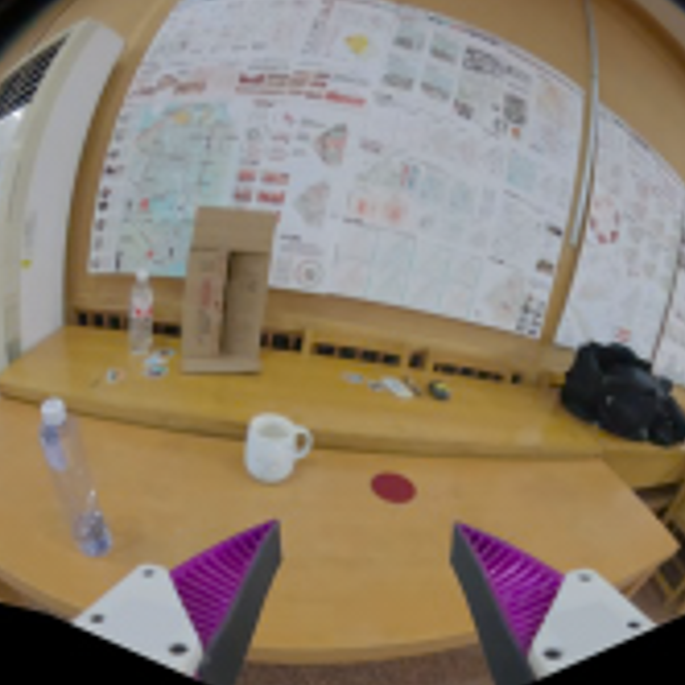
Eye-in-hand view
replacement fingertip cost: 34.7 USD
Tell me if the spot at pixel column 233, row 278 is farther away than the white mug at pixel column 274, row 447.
yep
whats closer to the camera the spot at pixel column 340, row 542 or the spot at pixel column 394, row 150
spot at pixel column 340, row 542
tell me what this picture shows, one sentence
A gripper with purple ridged fingers faces a table holding a mug, a bottle and a flat round disc, with posters on the wall behind.
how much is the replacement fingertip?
The replacement fingertip costs 34.7 USD.
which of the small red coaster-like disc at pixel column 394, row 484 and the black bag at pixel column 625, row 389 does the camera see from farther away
black bag
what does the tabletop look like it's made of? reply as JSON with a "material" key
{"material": "wood"}
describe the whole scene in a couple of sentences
Two gripper fingers reach toward a light wooden table with a white mug, a clear bottle and a dark red disc on it. Behind it is a raised ledge with an upright cardboard box, another bottle, a black bag and some small items. Large printed sheets cover the wall, and a tall white unit stands at the left.
